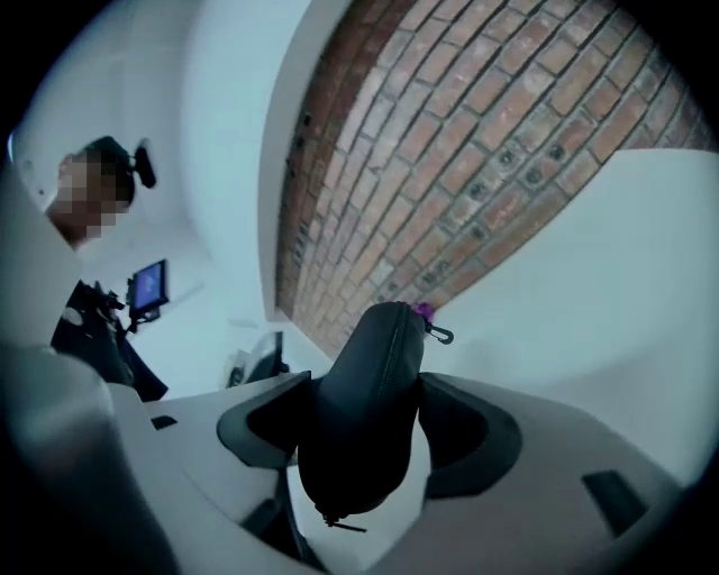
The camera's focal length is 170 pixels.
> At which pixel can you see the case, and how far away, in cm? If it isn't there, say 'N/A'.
(378, 381), 8.8 centimeters
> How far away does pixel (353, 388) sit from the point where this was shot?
8.8 centimeters
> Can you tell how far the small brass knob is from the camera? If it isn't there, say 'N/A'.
N/A
